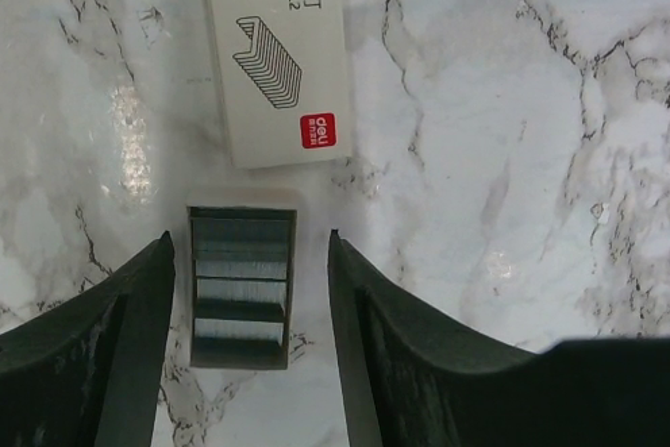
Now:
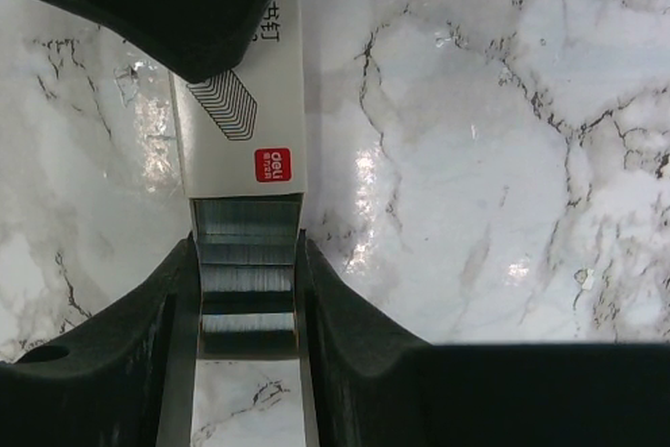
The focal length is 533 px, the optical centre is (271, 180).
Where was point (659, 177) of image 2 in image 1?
[669, 107]
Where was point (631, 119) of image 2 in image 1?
[642, 49]
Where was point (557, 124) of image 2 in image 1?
[571, 56]
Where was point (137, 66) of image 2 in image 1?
[161, 7]
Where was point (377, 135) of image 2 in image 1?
[399, 72]
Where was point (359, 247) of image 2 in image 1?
[383, 188]
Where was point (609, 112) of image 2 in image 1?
[621, 43]
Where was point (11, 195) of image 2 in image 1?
[30, 146]
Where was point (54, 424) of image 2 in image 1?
on the gripper
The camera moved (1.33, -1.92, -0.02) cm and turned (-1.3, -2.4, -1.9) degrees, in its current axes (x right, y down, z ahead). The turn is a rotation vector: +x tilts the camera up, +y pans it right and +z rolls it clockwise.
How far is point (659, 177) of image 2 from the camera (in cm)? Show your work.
Same point in image 1: (669, 107)
Lens distortion: too large to triangulate
Depth ≈ 14.2 cm
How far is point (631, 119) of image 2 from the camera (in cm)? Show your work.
Same point in image 1: (642, 49)
Lens distortion: too large to triangulate
Depth ≈ 13.6 cm
